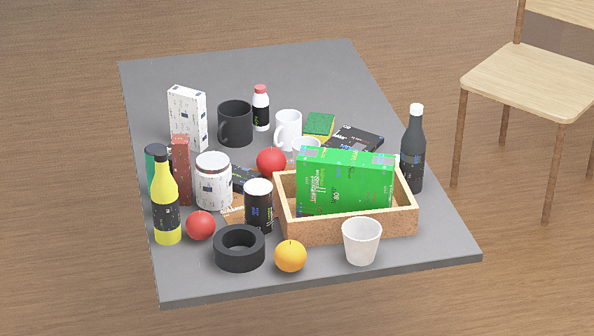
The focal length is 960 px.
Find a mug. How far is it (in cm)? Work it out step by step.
Position in the image: (287, 129)
Endpoints: (287, 109), (287, 150)
Size in pixels = 150 - 109 = 41 px
True size ≈ 10.9 cm
Distance = focal length × true size / size in pixels = 960 × 10.9 / 41 = 255.2 cm
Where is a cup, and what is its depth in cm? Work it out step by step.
Position in the image: (361, 239)
Endpoints: (362, 216), (362, 265)
Size in pixels = 265 - 216 = 49 px
True size ≈ 10.9 cm
Distance = focal length × true size / size in pixels = 960 × 10.9 / 49 = 213.6 cm
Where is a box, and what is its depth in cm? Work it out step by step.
Position in the image: (342, 181)
Endpoints: (296, 181), (393, 182)
Size in pixels = √((393 - 296)² + (182 - 181)²) = 97 px
True size ≈ 21.9 cm
Distance = focal length × true size / size in pixels = 960 × 21.9 / 97 = 216.7 cm
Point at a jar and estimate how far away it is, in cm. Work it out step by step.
Position in the image: (213, 180)
Endpoints: (212, 151), (214, 210)
Size in pixels = √((214 - 212)² + (210 - 151)²) = 59 px
True size ≈ 13.9 cm
Distance = focal length × true size / size in pixels = 960 × 13.9 / 59 = 226.2 cm
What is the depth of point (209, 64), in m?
2.87
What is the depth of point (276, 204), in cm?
225.8
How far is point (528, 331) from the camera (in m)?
3.02
